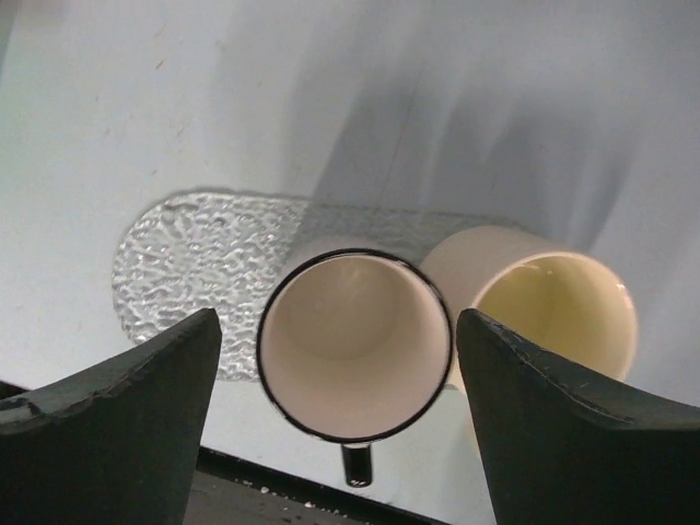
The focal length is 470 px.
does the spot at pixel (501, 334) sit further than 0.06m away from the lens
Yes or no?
Yes
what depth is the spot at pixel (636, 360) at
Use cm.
32.9
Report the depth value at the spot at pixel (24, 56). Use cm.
26.5
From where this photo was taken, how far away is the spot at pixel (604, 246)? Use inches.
12.4
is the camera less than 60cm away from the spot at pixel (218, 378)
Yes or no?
Yes
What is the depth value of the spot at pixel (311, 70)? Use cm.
28.1
